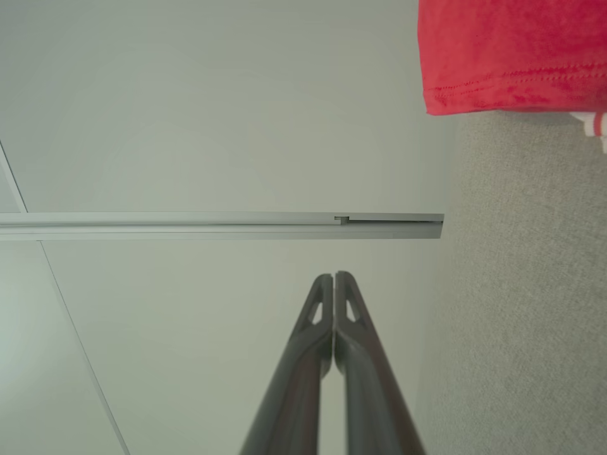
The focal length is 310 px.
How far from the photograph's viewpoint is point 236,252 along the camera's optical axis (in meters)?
0.811

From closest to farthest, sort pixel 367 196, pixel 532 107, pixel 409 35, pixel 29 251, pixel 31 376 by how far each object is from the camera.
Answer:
pixel 532 107 → pixel 409 35 → pixel 367 196 → pixel 29 251 → pixel 31 376

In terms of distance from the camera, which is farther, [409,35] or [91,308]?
[91,308]

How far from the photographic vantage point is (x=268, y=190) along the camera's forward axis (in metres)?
0.738

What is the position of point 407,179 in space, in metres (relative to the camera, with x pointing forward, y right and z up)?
(0.696, 0.233, 0.110)

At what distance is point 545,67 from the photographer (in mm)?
128

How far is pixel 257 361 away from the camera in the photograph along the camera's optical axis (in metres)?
0.927

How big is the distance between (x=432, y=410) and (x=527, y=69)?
416mm

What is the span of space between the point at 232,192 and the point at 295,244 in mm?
194

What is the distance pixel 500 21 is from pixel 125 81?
29.01 inches

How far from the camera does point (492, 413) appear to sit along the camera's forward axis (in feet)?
0.757

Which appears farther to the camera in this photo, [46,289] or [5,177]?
[46,289]

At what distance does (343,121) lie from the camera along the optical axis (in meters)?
0.669

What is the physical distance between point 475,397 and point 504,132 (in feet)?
0.765

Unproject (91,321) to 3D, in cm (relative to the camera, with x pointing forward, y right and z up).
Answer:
(93.4, -62.4, -27.7)

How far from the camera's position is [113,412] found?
3.500ft

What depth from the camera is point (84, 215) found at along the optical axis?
31.75 inches

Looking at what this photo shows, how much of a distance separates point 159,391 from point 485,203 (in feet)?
3.684

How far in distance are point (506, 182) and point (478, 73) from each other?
0.108 m

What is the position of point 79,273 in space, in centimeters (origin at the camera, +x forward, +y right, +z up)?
(88.0, -61.2, -12.8)

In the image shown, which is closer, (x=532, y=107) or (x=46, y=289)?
(x=532, y=107)

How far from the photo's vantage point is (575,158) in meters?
0.164

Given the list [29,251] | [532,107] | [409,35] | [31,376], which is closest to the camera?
[532,107]
